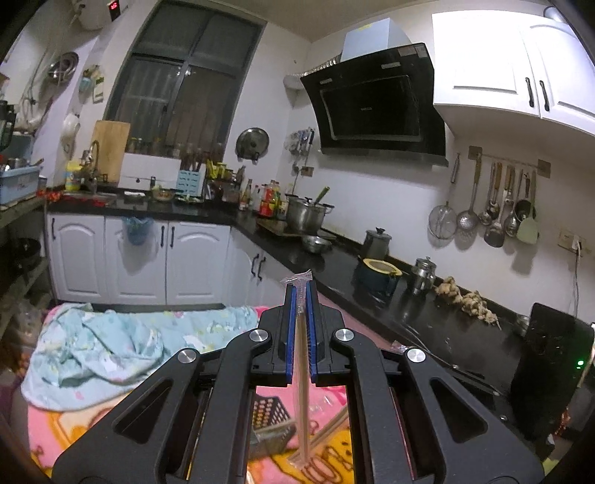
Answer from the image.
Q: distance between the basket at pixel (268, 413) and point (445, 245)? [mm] 996mm
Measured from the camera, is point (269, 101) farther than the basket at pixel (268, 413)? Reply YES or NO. YES
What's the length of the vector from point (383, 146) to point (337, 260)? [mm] 663mm
